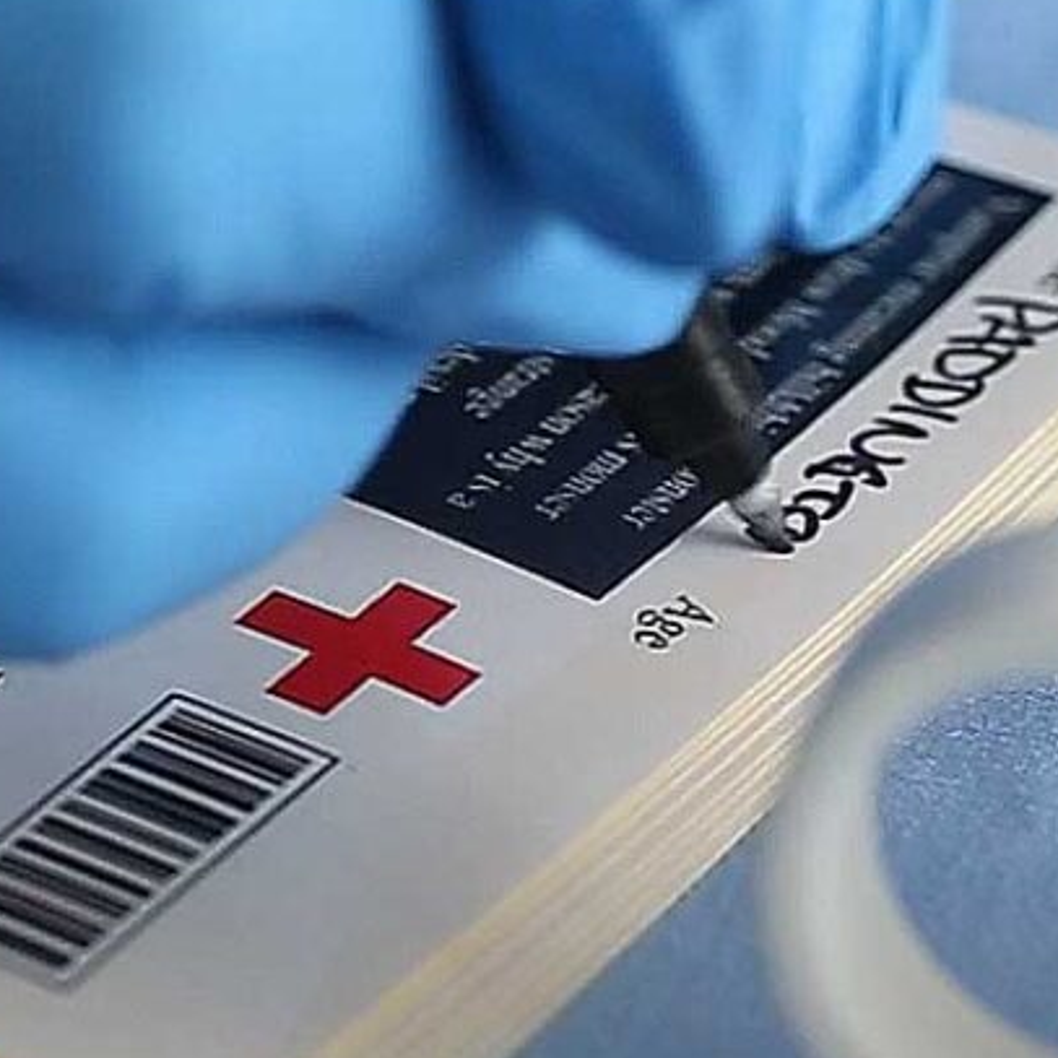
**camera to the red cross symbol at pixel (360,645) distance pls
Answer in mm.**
Approximately 316 millimeters.

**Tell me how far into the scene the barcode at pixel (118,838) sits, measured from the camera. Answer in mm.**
Looks like 302 millimeters.

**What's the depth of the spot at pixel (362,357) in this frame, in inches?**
I'd say 11.5 inches.

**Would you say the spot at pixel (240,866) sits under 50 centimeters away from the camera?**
Yes.

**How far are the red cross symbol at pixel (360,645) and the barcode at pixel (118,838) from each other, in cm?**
About 2.1 centimeters.

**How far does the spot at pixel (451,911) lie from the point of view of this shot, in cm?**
Around 29.6 centimeters.

